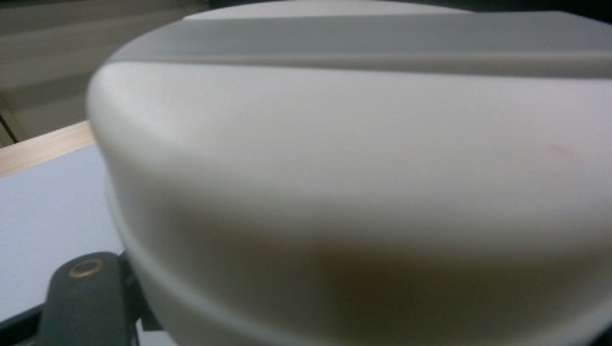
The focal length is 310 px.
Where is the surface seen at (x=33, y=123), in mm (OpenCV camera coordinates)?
(-991, -182, 1130)

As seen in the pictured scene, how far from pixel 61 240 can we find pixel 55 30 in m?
1.282

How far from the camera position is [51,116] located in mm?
1164

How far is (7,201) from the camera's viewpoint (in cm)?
19.4

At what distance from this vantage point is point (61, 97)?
45.85 inches

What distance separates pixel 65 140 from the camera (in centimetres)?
30.1

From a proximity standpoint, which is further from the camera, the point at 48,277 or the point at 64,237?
the point at 64,237

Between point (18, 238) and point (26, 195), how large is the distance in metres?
0.042

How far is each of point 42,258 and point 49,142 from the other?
0.632ft

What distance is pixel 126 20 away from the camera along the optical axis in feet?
4.031

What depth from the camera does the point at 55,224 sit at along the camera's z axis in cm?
17.8

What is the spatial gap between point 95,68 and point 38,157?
117.1 cm

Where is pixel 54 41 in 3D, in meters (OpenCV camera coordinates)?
(-0.880, -0.462, 1.084)

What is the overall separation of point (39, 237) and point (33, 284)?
3.5 centimetres

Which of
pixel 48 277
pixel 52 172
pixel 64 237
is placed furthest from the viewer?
pixel 52 172

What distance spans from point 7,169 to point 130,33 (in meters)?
1.233

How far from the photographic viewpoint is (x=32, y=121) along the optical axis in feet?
3.694

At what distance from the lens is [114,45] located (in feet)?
4.047

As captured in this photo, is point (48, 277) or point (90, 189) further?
point (90, 189)

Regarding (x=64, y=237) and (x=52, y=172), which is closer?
(x=64, y=237)

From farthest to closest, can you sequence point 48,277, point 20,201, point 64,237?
1. point 20,201
2. point 64,237
3. point 48,277

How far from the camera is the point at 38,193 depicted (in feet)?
0.657

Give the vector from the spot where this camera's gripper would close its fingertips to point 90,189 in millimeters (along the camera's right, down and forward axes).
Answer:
(-151, 3, 90)

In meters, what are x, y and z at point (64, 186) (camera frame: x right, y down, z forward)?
(-0.160, 0.009, 0.206)

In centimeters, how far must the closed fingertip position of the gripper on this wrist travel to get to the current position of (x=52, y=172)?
21.5
